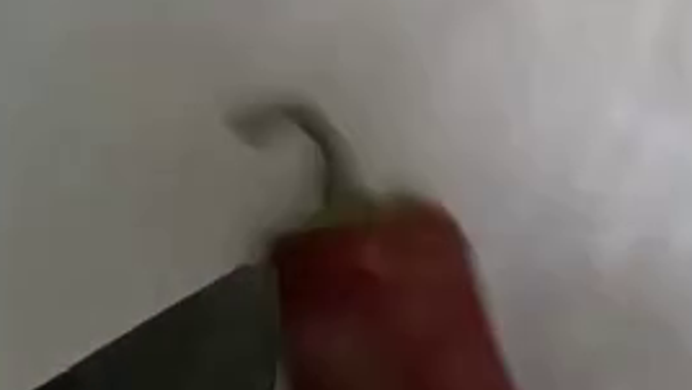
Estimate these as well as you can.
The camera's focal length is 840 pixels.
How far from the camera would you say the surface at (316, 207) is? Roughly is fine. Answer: 6 inches.
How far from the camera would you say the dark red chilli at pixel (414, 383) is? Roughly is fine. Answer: 5 inches.
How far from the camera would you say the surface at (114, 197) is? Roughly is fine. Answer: 7 inches.
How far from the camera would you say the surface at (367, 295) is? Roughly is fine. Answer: 5 inches.
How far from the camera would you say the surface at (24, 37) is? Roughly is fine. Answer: 7 inches.
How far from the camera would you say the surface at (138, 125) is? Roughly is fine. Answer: 7 inches.
